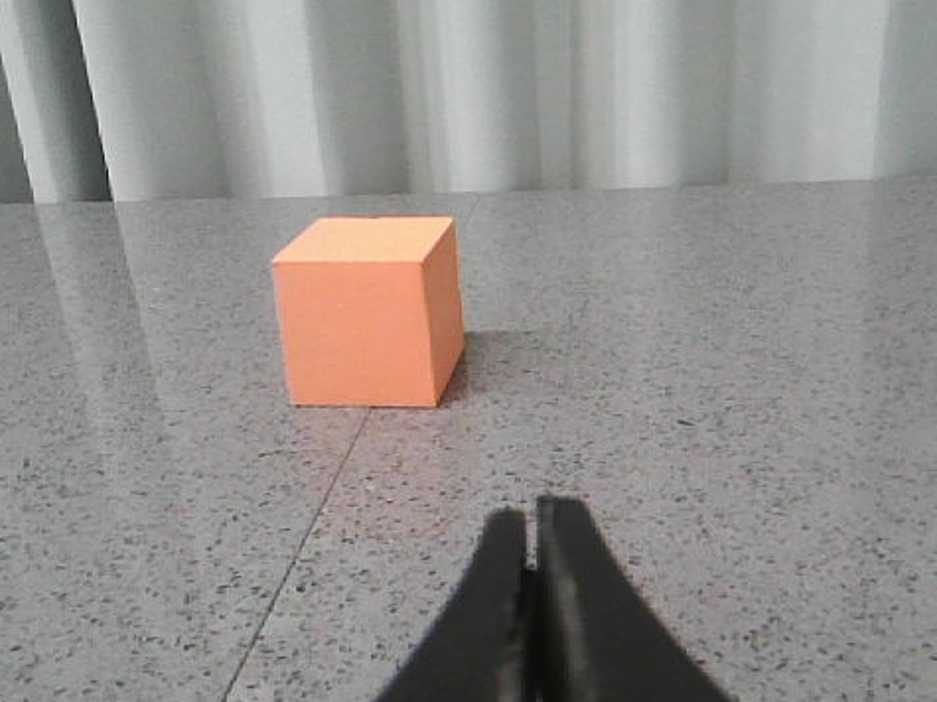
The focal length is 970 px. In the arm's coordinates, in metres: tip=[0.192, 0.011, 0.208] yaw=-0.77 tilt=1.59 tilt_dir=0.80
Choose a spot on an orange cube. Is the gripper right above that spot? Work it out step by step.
Orange cube: pixel (371, 310)
Spot straight below the gripper: below the picture
Offset right in the picture ≈ -0.068 m
Offset up in the picture ≈ 0.256 m
Picture right, in the arm's axes = (cos(yaw), sin(yaw)) = (cos(-0.77), sin(-0.77)) = (0.718, -0.696)
Picture up, in the arm's axes = (-sin(yaw), cos(yaw)) = (0.696, 0.718)
Move = offset right * picture right + offset up * picture up = -0.068 * (0.718, -0.696) + 0.256 * (0.696, 0.718) = (0.129, 0.231) m
New position = tip + move = (0.192, 0.011) + (0.129, 0.231) = (0.321, 0.242) m
Distance to move = sqrt(0.129^2 + 0.231^2) = 0.265 m
Lined up (within 0.02 m)? 0.265 >= 0.02, so no
